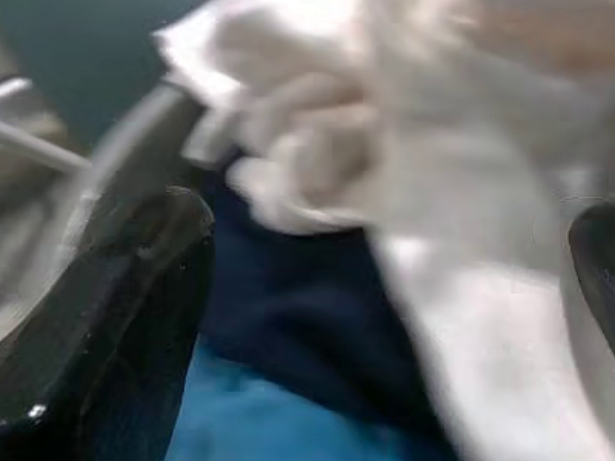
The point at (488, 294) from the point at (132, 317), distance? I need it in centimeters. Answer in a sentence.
The real-world distance between the point at (488, 294) and the point at (132, 317) is approximately 7.1 centimetres.

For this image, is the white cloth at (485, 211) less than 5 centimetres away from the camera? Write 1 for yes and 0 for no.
0

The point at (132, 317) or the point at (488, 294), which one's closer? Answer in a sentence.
Comparing how far the point at (488, 294) and the point at (132, 317) are from the camera, the nearer is the point at (132, 317).

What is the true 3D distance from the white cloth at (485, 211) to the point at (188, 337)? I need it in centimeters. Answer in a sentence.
Taking depth into account, the white cloth at (485, 211) and the point at (188, 337) are 6.5 centimetres apart.

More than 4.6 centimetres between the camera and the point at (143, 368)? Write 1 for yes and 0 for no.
1

